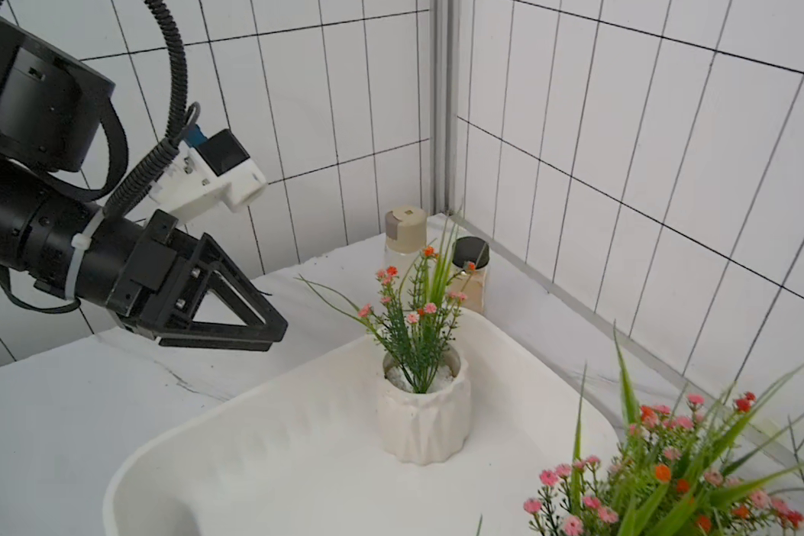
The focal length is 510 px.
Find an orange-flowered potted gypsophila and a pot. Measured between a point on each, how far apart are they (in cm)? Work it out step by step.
Orange-flowered potted gypsophila: at (411, 318), depth ≈ 43.1 cm
Pot: at (422, 419), depth ≈ 44.4 cm
Gap in the image plane ≈ 8.2 cm
Depth gap = 44.4 - 43.1 = 1.3 cm
Distance = √(gap in the image plane² + depth gap²) = √(8.2² + 1.3²) = 8.3 cm
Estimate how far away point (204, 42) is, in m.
0.568
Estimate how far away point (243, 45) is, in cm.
59.2
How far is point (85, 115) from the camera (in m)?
0.307
